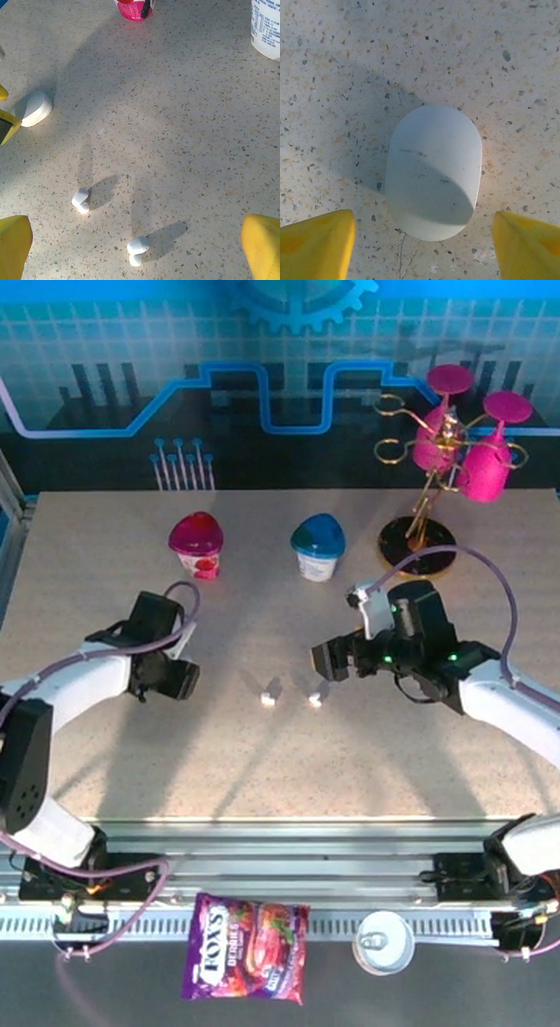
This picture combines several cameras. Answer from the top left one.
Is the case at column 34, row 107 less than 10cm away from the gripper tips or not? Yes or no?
no
